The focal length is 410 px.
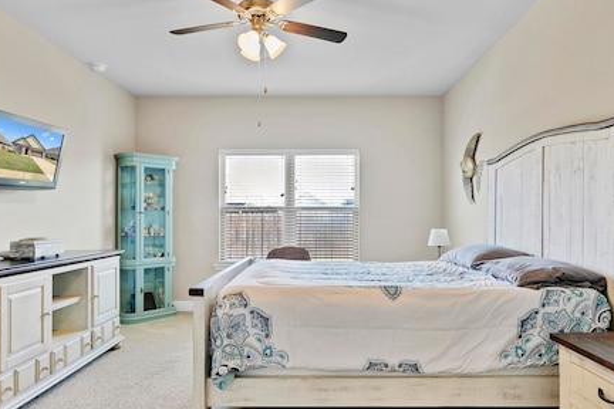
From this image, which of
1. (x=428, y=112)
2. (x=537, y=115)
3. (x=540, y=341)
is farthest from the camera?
(x=428, y=112)

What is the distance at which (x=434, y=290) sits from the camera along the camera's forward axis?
206cm

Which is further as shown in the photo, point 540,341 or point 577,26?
point 577,26

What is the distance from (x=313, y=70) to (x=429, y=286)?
284cm

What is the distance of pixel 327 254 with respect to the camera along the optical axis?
5.16m

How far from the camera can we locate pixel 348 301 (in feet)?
6.66

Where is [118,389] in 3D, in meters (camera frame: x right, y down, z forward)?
(-1.33, 1.32, 2.88)

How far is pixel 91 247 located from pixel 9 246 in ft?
3.94

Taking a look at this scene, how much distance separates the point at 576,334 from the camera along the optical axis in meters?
1.85

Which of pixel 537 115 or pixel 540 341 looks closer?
pixel 540 341

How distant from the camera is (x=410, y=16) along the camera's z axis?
313 centimetres

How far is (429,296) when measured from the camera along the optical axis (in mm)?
2035

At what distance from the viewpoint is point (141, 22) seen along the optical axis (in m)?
3.32

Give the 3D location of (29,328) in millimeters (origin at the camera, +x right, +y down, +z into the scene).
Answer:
(-1758, 796, 2626)

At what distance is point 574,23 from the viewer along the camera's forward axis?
248cm

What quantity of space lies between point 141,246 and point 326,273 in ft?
9.30

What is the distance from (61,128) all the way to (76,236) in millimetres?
1050

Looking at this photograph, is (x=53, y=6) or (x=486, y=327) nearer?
(x=486, y=327)

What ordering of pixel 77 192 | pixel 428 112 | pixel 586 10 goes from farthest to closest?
pixel 428 112, pixel 77 192, pixel 586 10

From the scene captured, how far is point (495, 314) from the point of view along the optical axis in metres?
1.99

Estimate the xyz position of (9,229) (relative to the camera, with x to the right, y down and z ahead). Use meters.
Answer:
(-2.28, 0.20, 3.23)

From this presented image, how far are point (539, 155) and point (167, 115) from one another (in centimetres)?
432

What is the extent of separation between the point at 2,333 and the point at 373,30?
3.31 metres
